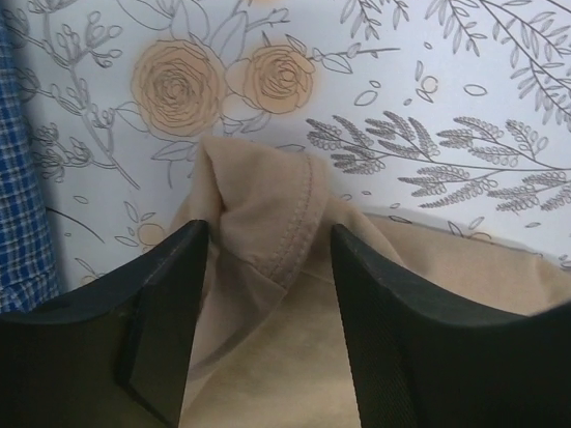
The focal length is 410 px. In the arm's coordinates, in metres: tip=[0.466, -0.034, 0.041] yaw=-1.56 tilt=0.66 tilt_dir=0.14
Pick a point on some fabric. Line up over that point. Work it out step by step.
Fabric: pixel (0, 254)
Where the gripper would land: (265, 232)
Gap right in the picture ≈ -0.100 m
Gap up in the picture ≈ -0.010 m
Picture right, in the arm's axes = (cos(yaw), sin(yaw)) = (cos(-1.56), sin(-1.56)) = (0.011, -1.000)
Picture up, in the arm's axes = (-sin(yaw), cos(yaw)) = (1.000, 0.011)
Move = gap right * picture right + gap up * picture up = -0.100 * (0.011, -1.000) + (-0.010) * (1.000, 0.011) = (-0.011, 0.100) m
New position = tip + move = (0.466, -0.034) + (-0.011, 0.100) = (0.455, 0.066) m
Length of the move = sqrt((-0.011)^2 + 0.100^2) = 0.101 m
Lined up already (within 0.02 m)? 0.101 >= 0.02, so no
